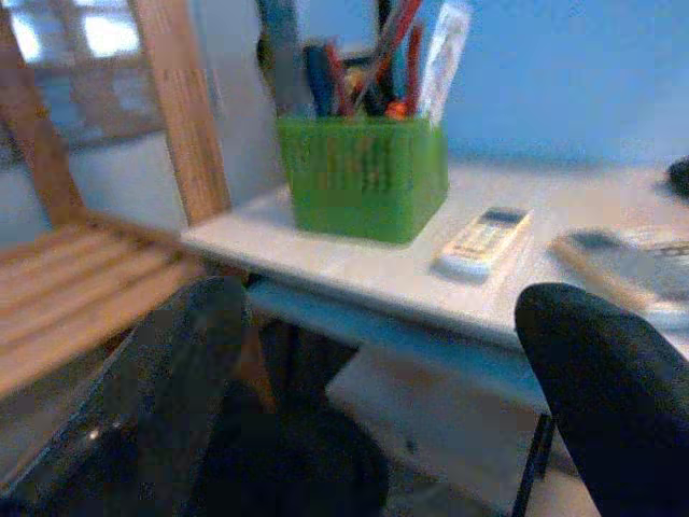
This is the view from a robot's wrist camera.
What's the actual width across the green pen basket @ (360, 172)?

Probably around 11.8 cm.

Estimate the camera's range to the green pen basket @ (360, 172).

Estimated at 41.8 cm.

